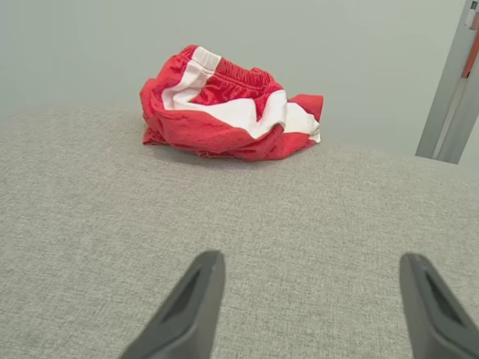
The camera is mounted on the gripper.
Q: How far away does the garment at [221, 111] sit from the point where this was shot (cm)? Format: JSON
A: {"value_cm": 35}
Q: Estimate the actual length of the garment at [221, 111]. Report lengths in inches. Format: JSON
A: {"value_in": 7}
